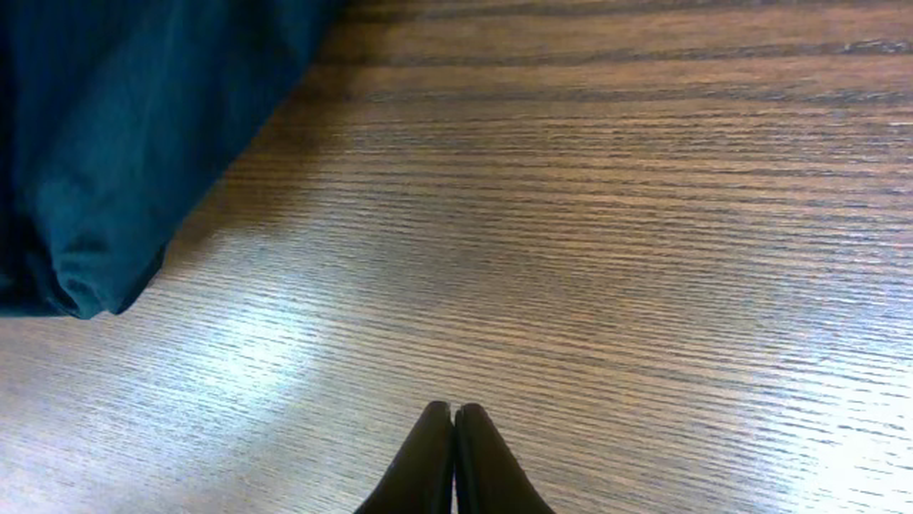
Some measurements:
**Could you estimate how far the navy garment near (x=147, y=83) is from the camera?**
12.3 centimeters

**The gripper needs to line up with the navy garment; what side-to-side move does that take?**
left by 8.2 centimeters

**how far up or down should you move the gripper, in its own frame, to line up on the navy garment?**
up by 6.2 centimeters

